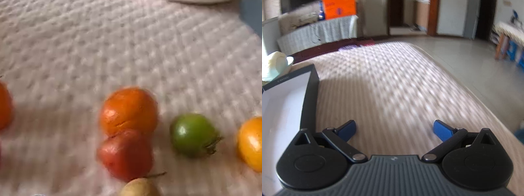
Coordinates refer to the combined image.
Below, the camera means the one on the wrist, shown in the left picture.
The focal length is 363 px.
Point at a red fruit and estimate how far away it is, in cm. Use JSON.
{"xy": [125, 153], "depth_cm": 20.1}
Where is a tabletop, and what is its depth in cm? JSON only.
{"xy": [71, 46], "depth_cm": 34.4}
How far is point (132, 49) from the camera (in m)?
0.348
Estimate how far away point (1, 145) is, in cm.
22.7
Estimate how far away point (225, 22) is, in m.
0.423
